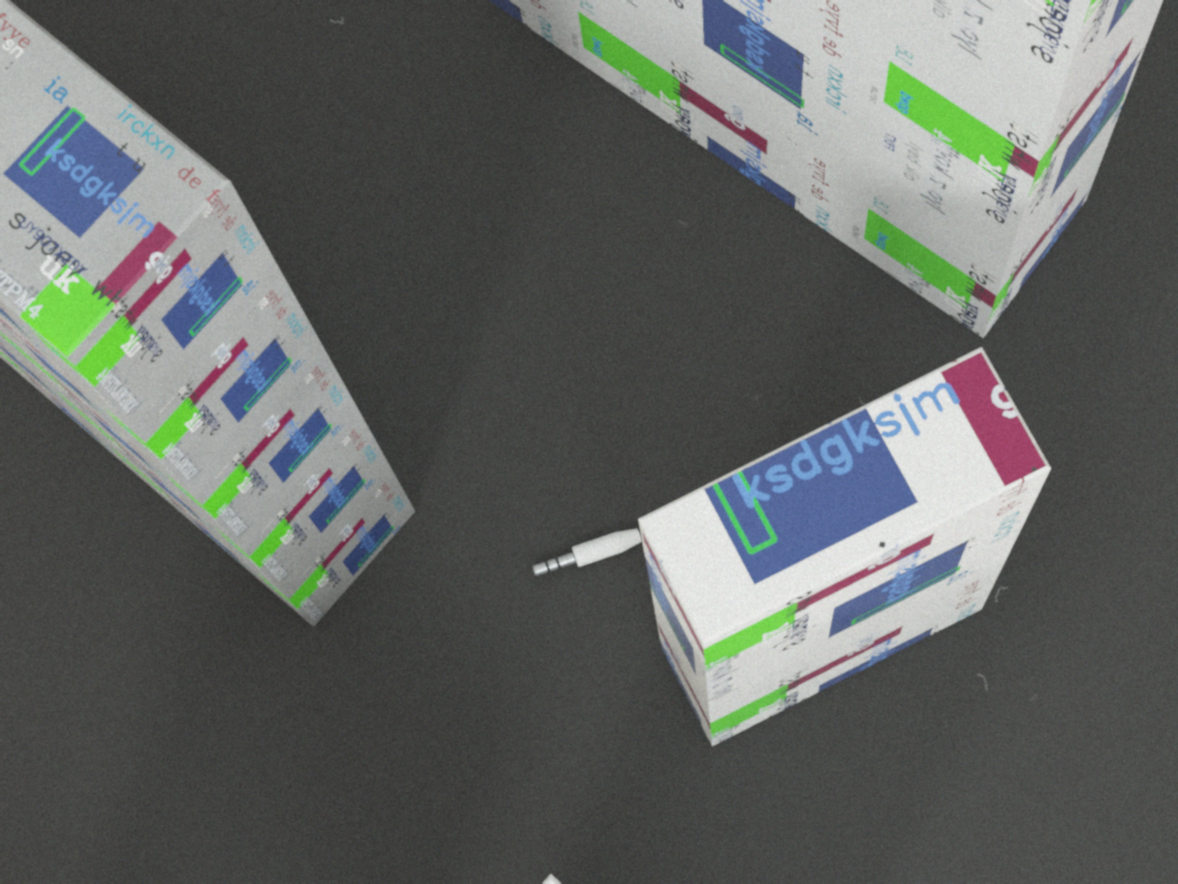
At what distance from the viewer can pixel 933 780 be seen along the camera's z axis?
763 millimetres

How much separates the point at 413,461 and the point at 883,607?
0.187 metres

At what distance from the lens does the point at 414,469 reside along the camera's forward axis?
798 mm

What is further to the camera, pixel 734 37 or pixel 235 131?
pixel 235 131

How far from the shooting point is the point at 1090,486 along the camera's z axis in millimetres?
783

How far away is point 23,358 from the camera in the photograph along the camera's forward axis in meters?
0.676

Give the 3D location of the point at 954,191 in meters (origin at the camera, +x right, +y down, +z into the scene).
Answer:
(0.104, -0.071, 0.704)

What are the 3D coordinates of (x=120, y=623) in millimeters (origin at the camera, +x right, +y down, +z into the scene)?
(-149, 58, 791)

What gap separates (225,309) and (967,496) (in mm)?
184

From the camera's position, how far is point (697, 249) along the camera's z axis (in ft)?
2.661

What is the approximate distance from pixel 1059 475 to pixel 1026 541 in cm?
2.4

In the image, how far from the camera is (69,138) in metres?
0.511

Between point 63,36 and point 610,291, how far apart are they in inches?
8.22

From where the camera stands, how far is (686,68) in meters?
0.765

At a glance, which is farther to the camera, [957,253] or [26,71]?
[957,253]

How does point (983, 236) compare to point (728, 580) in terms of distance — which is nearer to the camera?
point (728, 580)

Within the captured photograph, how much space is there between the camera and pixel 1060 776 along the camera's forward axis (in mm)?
761

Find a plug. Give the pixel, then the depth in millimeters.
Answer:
(592, 551), 781 millimeters
